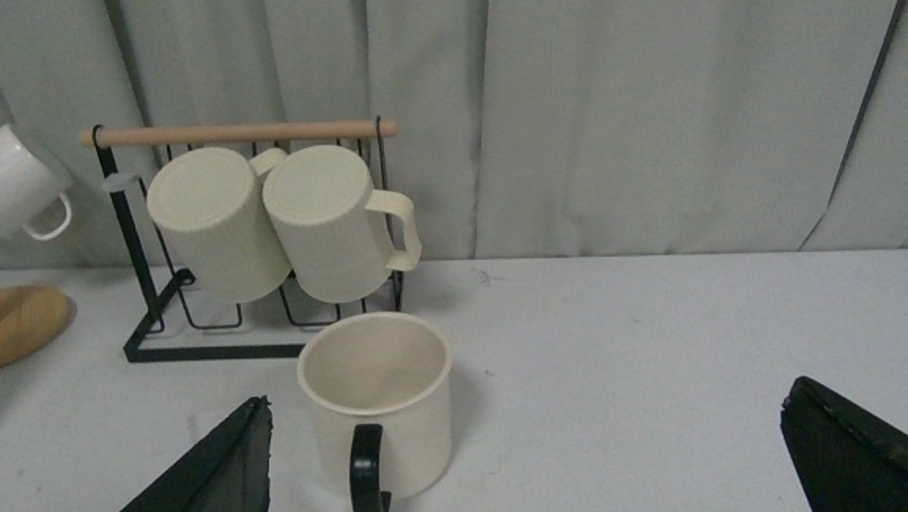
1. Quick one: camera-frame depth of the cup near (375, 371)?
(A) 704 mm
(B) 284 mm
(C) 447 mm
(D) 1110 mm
C
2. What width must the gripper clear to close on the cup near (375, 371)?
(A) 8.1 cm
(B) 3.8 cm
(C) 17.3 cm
A
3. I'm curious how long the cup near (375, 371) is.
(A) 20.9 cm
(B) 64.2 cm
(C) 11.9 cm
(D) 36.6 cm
C
